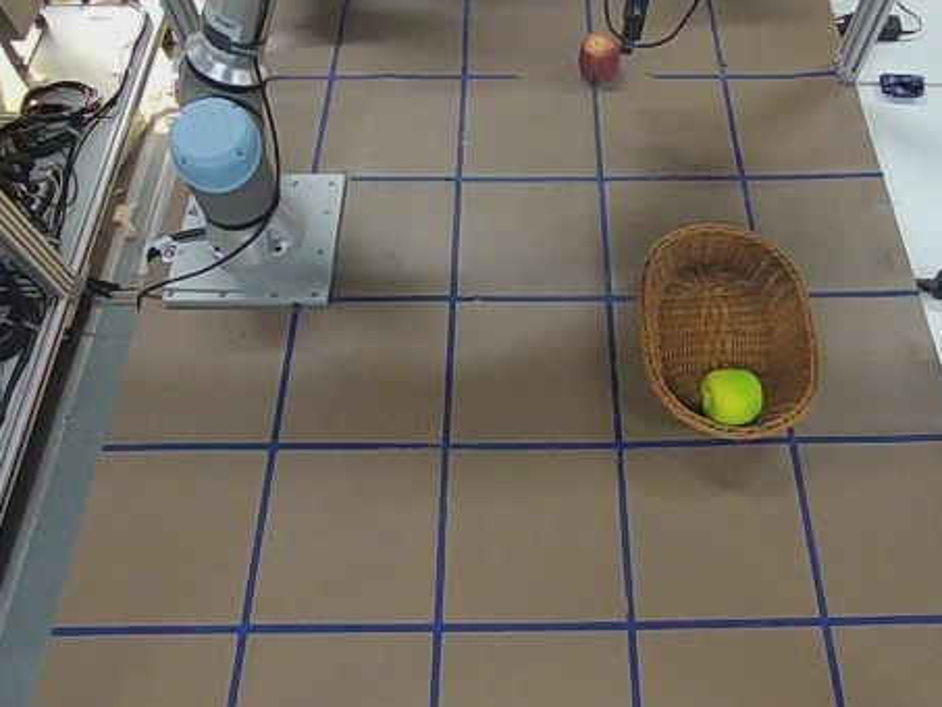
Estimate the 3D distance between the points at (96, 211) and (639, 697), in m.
1.957
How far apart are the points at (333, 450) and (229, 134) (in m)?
0.450
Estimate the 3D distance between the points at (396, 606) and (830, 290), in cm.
78.5
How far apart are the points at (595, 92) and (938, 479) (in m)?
0.851
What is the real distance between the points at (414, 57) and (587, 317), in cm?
64.8
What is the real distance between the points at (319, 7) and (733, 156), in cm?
86.1
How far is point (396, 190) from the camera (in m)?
1.293
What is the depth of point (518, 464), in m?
1.050
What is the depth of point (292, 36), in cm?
147.0
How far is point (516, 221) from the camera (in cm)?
125.8
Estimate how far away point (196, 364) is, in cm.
112.3
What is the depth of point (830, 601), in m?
0.955
